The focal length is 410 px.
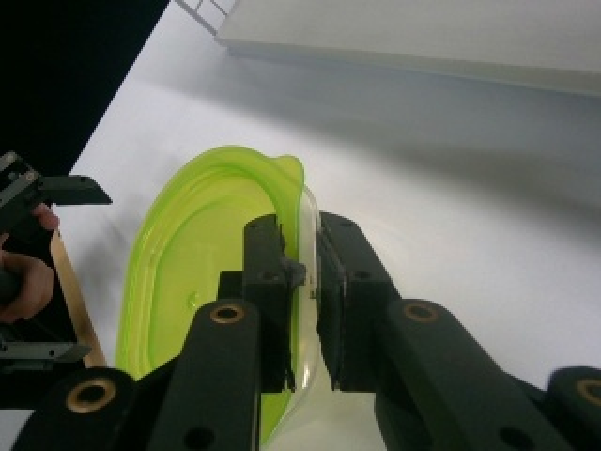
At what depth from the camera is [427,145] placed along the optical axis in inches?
6.86

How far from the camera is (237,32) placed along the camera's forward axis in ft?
0.928

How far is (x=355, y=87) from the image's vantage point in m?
0.212

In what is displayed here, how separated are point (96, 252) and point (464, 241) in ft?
0.963

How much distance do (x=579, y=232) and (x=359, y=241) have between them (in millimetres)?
80

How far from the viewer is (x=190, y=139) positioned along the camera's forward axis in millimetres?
300

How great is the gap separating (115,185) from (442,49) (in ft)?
0.965

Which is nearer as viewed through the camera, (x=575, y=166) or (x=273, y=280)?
(x=273, y=280)

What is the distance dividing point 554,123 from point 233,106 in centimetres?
19.4

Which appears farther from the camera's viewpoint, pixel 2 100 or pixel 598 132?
pixel 2 100

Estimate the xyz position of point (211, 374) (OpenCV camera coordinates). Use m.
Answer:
(-0.013, 0.021, 0.057)

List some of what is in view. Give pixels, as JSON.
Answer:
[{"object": "bowl", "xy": [184, 254]}]

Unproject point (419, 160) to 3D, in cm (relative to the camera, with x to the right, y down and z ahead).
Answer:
(4.9, -2.7, 17.4)

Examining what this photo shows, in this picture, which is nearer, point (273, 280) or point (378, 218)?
point (273, 280)

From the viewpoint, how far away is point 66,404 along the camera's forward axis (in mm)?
52

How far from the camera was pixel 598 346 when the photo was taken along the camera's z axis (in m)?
0.119

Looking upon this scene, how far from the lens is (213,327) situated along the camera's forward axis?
2.67 inches

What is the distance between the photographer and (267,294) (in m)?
0.078
